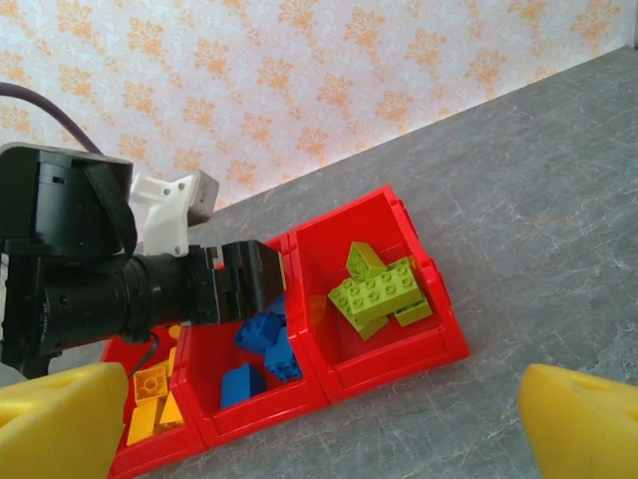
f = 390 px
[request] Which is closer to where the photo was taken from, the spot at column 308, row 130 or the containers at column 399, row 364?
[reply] The containers at column 399, row 364.
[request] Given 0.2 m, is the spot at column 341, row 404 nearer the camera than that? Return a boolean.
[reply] False
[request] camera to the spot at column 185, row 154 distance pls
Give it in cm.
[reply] Approx. 67.3 cm.
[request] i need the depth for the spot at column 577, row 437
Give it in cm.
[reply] Approx. 7.3 cm.
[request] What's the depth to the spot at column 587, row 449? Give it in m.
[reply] Approx. 0.071 m.
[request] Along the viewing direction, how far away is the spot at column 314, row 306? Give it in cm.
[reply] Approx. 36.4 cm.
